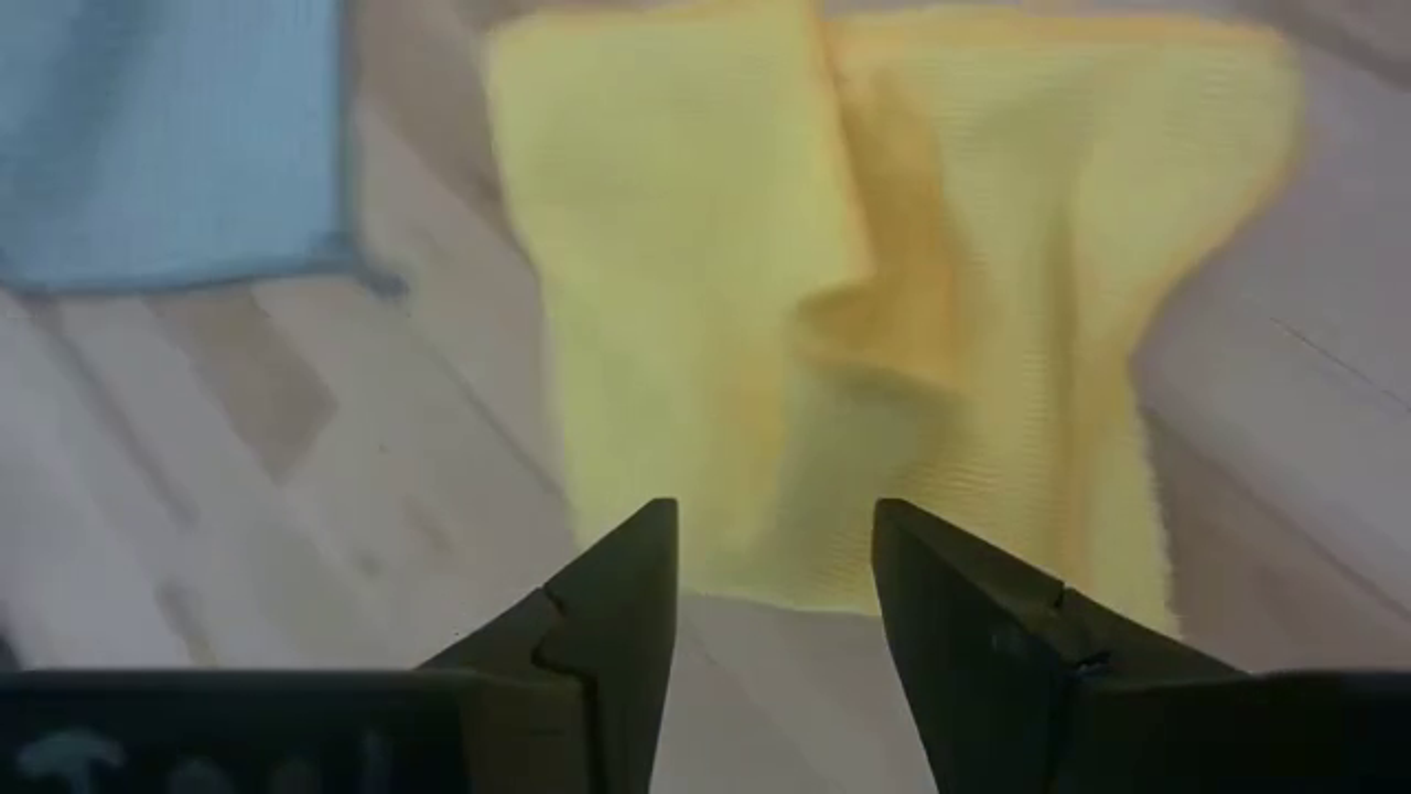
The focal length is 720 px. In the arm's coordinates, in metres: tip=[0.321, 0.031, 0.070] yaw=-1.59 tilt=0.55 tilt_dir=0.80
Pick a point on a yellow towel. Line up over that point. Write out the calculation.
Yellow towel: at (869, 217)
Going straight down, the gripper lands at: (856, 487)
Offset right in the picture: about 0.003 m
Offset up in the picture: about 0.060 m
Picture right, in the arm's axes = (cos(yaw), sin(yaw)) = (cos(-1.59), sin(-1.59)) = (-0.019, -1.000)
Picture up, in the arm's axes = (-sin(yaw), cos(yaw)) = (1.000, -0.019)
Move = offset right * picture right + offset up * picture up = 0.003 * (-0.019, -1.000) + 0.060 * (1.000, -0.019) = (0.060, -0.004) m
New position = tip + move = (0.321, 0.031) + (0.060, -0.004) = (0.381, 0.027) m
Length of the move = sqrt(0.060^2 + (-0.004)^2) = 0.060 m
Lined up before moving (within 0.02 m)? 0.060 >= 0.02, so no
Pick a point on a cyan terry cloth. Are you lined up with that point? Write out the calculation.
Cyan terry cloth: at (173, 95)
Going straight down, the gripper lands at: (856, 487)
Offset right in the picture: about -0.286 m
Offset up in the picture: about 0.146 m
Picture right, in the arm's axes = (cos(yaw), sin(yaw)) = (cos(-1.59), sin(-1.59)) = (-0.019, -1.000)
Picture up, in the arm's axes = (-sin(yaw), cos(yaw)) = (1.000, -0.019)
Move = offset right * picture right + offset up * picture up = -0.286 * (-0.019, -1.000) + 0.146 * (1.000, -0.019) = (0.151, 0.283) m
New position = tip + move = (0.321, 0.031) + (0.151, 0.283) = (0.472, 0.314) m
Length of the move = sqrt(0.151^2 + 0.283^2) = 0.321 m
Lined up (within 0.02 m)? 0.321 >= 0.02, so no
